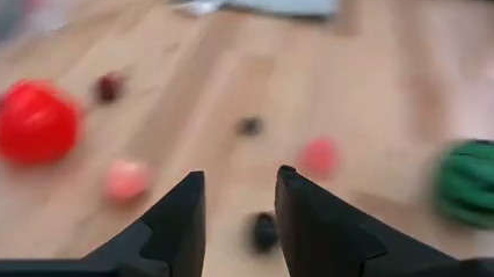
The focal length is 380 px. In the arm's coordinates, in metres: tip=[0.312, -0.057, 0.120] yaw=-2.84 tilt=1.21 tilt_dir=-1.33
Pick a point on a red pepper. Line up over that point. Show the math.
Red pepper: at (38, 118)
Going straight down, the gripper lands: below the picture
Offset right in the picture ≈ -0.107 m
Offset up in the picture ≈ 0.117 m
Picture right, in the arm's axes = (cos(yaw), sin(yaw)) = (cos(-2.84), sin(-2.84)) = (-0.955, -0.297)
Picture up, in the arm's axes = (-sin(yaw), cos(yaw)) = (0.297, -0.955)
Move = offset right · picture right + offset up · picture up = -0.107 · (-0.955, -0.297) + 0.117 · (0.297, -0.955) = (0.137, -0.080) m
New position = tip + move = (0.312, -0.057) + (0.137, -0.080) = (0.449, -0.137) m
Length of the move = √(0.137² + (-0.080)²) = 0.159 m
Lined up to begin with (within 0.02 m)? 0.159 ≥ 0.02, so no
